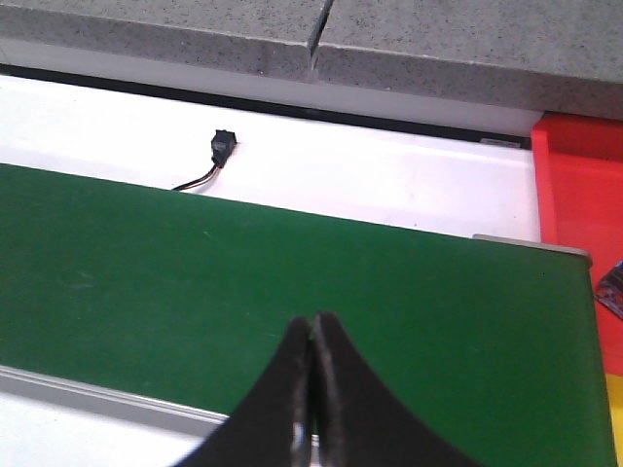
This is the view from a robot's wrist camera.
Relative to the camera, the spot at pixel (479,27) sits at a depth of 448 mm.
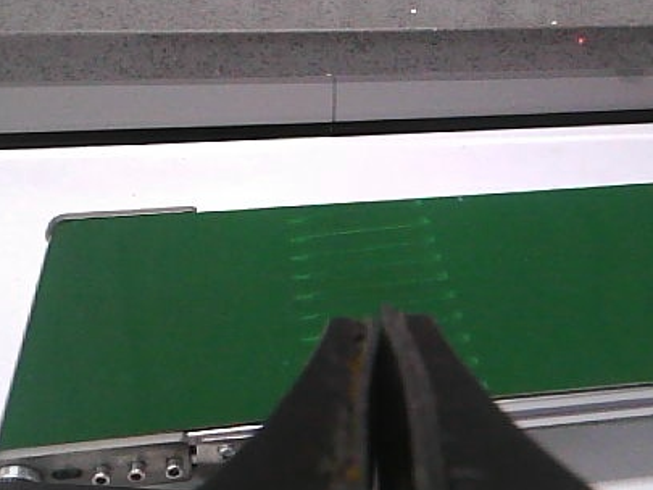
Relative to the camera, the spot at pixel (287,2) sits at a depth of 615 mm.
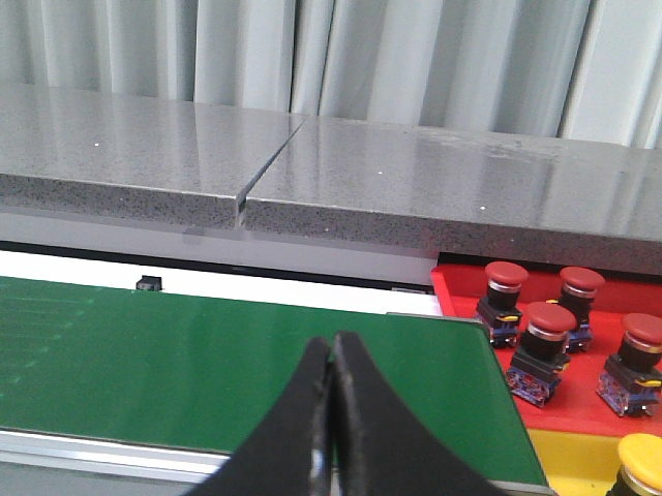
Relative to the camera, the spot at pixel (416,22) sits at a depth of 1055 mm.
